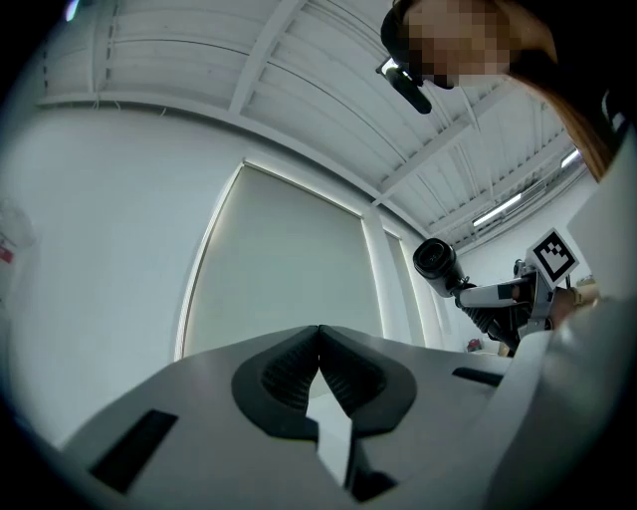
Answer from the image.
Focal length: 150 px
1. Of the two, the spot at pixel [208, 244] and the spot at pixel [390, 258], which one is farther back?
The spot at pixel [390, 258], by depth.
2. the spot at pixel [270, 263] vs the spot at pixel [420, 161], which is further away
The spot at pixel [420, 161], by depth.
3. Need depth of the spot at pixel [188, 298] from the camera.
622 millimeters.
4. In this picture, how far from the camera is the spot at pixel [284, 277]?
Maybe 1038 millimeters.
5. how far is it the spot at pixel [420, 161] to the spot at pixel [270, 263]
About 2097 millimeters, straight-line.
6. Quick one: depth of the spot at pixel [454, 207]?
It's about 2405 millimeters away.
7. For the log: distance between the spot at pixel [454, 207] and the spot at pixel [188, 298]?
Just about 4076 millimeters.
